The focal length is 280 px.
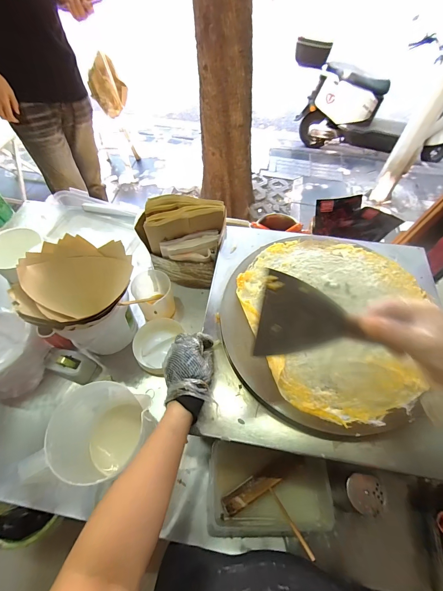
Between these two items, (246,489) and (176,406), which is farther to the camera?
(246,489)

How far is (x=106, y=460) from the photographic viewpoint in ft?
1.750

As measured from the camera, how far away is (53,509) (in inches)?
20.61

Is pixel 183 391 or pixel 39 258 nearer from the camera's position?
pixel 183 391

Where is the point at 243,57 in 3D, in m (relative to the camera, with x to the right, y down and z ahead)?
(0.120, -1.329, 1.552)

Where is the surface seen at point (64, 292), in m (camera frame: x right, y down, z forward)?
(-0.341, -0.006, 0.602)

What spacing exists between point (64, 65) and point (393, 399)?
156.5cm

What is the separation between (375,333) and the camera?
0.293 metres

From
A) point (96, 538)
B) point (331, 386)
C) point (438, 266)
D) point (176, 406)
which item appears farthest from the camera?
point (438, 266)

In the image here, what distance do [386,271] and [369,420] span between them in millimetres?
300

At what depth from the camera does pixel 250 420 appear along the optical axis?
0.448m

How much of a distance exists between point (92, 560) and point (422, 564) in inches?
23.35

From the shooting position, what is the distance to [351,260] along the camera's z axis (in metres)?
0.575

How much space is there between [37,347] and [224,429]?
45.6 cm

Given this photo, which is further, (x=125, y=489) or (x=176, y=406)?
(x=176, y=406)

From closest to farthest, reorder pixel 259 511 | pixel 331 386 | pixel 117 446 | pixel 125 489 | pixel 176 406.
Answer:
1. pixel 125 489
2. pixel 176 406
3. pixel 331 386
4. pixel 259 511
5. pixel 117 446

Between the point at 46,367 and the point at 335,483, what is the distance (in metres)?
0.654

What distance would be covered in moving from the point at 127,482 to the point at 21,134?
4.325 ft

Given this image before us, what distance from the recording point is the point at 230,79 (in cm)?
159.7

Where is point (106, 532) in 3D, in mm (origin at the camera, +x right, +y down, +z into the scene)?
(-113, 231, 271)

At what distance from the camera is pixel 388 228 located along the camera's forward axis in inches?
26.50

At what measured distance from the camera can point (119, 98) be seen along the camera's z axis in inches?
43.33

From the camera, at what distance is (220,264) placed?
0.619m
